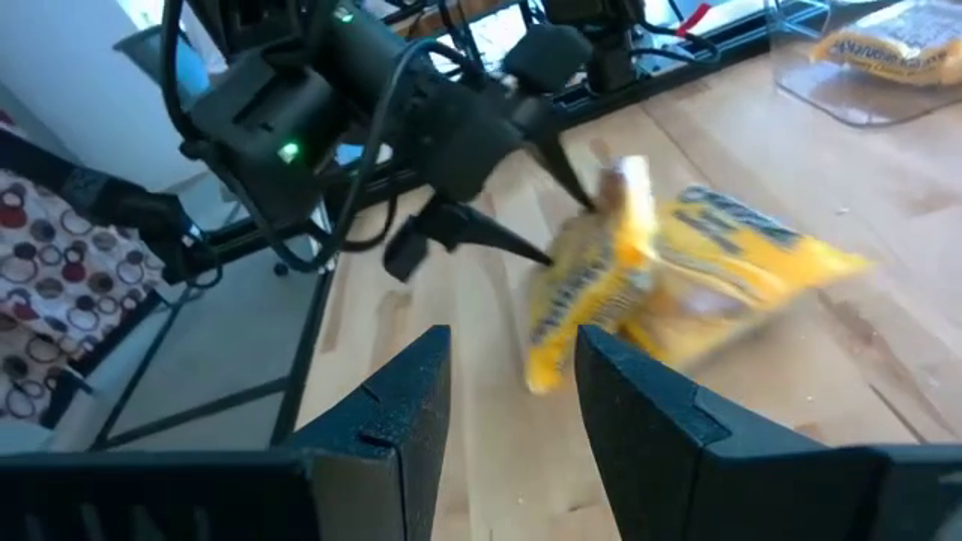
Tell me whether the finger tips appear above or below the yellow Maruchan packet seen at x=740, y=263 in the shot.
Below.

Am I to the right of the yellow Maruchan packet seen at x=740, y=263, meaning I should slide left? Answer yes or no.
No.

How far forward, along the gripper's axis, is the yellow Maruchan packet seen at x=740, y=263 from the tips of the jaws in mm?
165

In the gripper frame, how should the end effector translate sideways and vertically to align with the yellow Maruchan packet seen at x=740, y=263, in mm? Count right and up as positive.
138, -37

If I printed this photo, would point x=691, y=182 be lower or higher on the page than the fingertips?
Higher.

